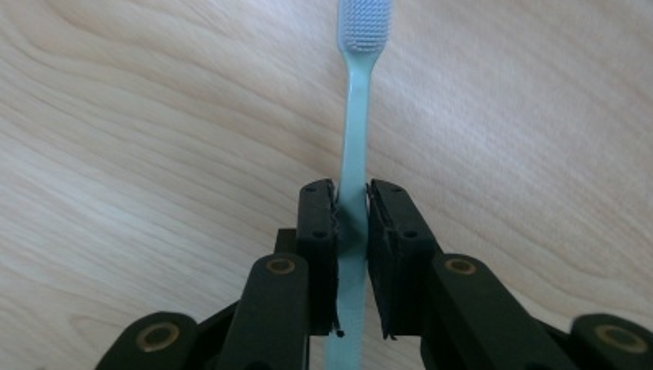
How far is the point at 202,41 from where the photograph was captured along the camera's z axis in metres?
0.124

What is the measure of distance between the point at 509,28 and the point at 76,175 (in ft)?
0.545

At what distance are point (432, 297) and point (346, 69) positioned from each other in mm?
80

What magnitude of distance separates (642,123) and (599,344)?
109 millimetres

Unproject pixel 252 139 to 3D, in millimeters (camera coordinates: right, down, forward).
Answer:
(-27, -16, 130)

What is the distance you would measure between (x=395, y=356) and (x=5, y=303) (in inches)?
6.38

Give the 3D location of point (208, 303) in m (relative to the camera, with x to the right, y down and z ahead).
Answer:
(-0.047, 0.048, 0.141)

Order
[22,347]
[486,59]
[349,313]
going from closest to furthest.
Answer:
1. [349,313]
2. [486,59]
3. [22,347]

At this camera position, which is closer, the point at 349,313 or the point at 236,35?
the point at 349,313

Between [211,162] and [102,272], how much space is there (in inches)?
2.57

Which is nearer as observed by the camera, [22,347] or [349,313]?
[349,313]

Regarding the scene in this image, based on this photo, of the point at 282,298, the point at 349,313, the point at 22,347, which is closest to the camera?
the point at 282,298

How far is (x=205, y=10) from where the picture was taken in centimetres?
12.2

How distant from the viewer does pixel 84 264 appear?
5.52 inches

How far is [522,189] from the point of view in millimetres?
130

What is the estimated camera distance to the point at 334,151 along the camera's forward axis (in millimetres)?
129

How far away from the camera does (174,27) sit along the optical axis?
0.124 metres

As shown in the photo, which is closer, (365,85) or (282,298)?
(282,298)

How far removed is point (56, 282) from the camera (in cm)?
14.2

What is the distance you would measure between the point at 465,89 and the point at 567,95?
0.035m

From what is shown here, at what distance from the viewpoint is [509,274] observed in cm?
13.6

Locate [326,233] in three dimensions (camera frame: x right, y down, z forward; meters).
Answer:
(0.000, 0.011, 0.078)

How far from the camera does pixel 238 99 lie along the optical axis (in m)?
0.127
